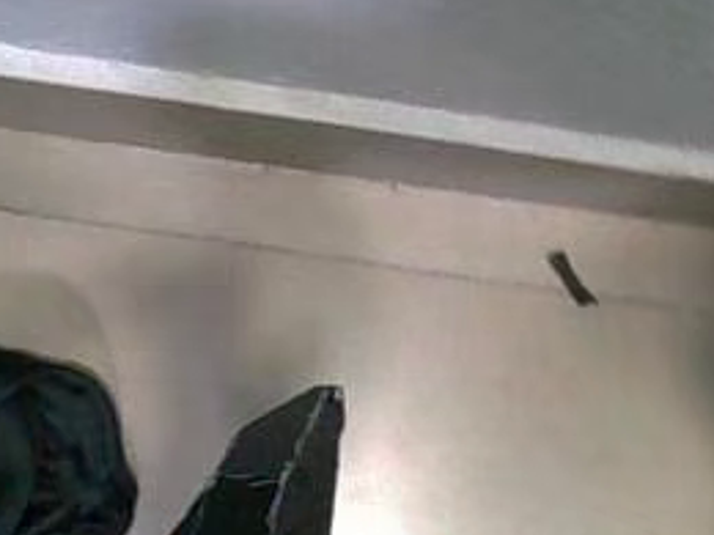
> Depth estimate for the tiled floor at (512,426), please.
Options: 38 cm | 127 cm | 69 cm
69 cm
> Depth estimate for the surface at (234,300), please.
Options: 69 cm | 47 cm | 31 cm | 21 cm
69 cm
> Depth estimate for the surface at (160,113), please.
Options: 63 cm | 44 cm
63 cm
> Depth estimate for the surface at (410,171), please.
Options: 116 cm | 68 cm
68 cm
> Depth estimate for the surface at (215,270), please.
Options: 22 cm | 32 cm | 48 cm | 70 cm
70 cm
> Depth estimate for the surface at (237,300), please.
Options: 69 cm | 292 cm | 142 cm | 600 cm
69 cm
> what depth is the surface at (177,23) at
Options: 32 cm | 53 cm
53 cm
